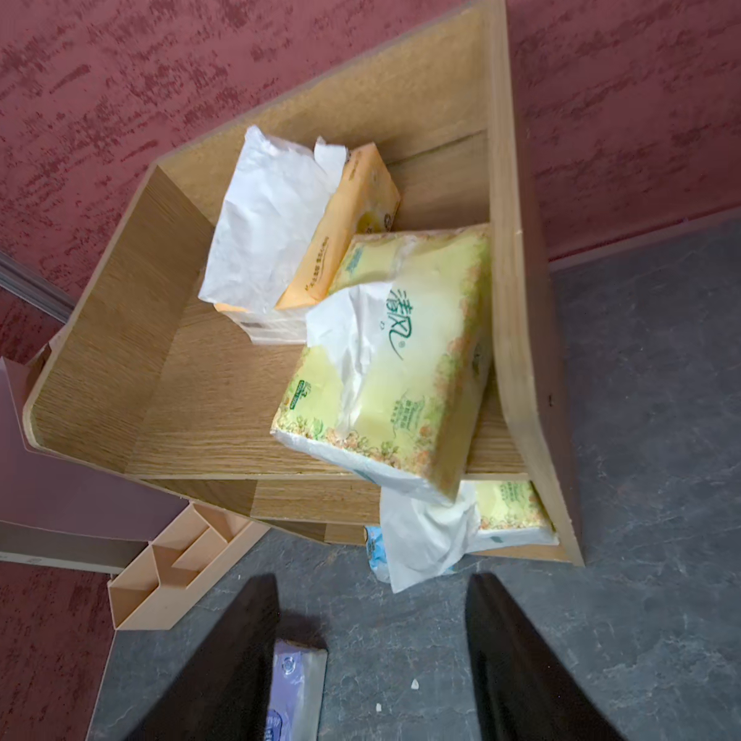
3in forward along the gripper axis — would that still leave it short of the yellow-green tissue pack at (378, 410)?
yes

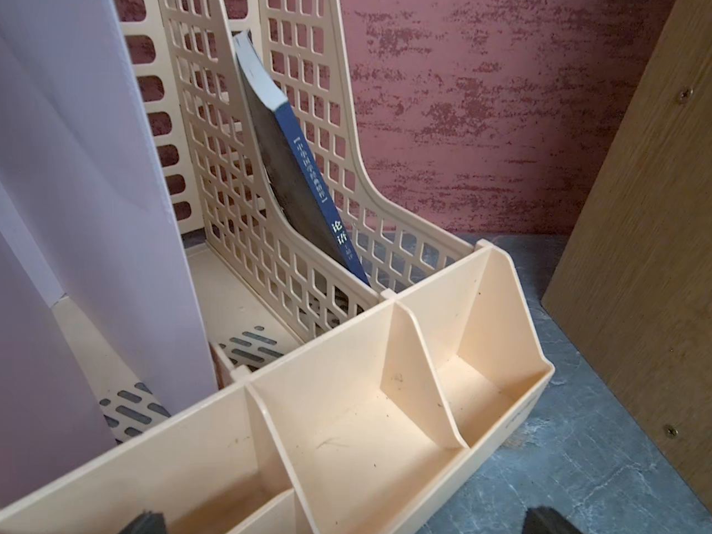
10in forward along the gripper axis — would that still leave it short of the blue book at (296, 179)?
no

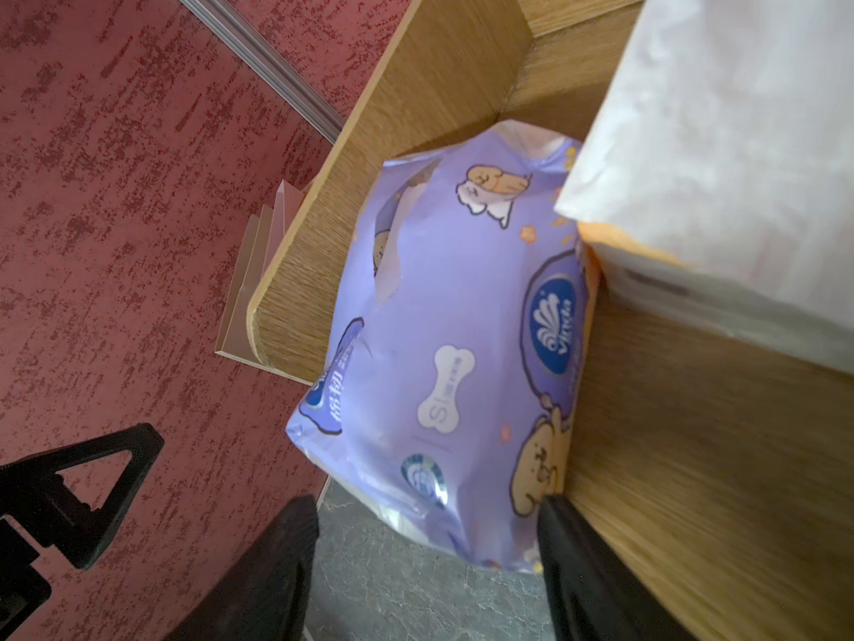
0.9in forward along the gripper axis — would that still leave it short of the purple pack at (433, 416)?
no

